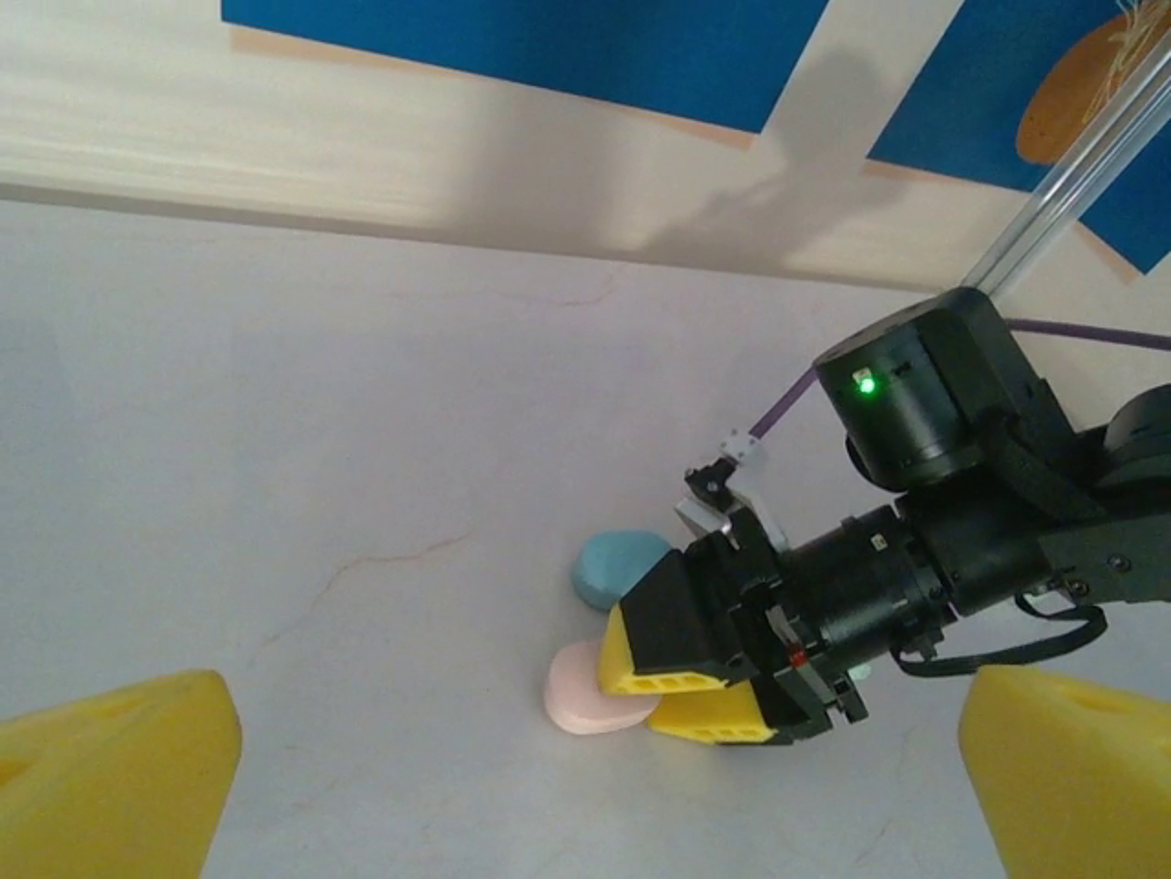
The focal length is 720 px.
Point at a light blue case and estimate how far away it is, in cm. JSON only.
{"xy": [617, 564], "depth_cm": 38.8}
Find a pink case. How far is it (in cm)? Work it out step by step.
Pixel: (595, 693)
Edges: (553, 658), (625, 728)
Apparent size = sqrt((625 - 553)^2 + (728 - 658)^2) = 100 px
Physical size ≈ 4.6 cm
Depth = focal length * physical size / apparent size = 720 * 4.6 / 100 = 33.1 cm
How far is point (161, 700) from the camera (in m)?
0.082
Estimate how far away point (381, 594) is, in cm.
35.9
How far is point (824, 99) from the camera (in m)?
0.613
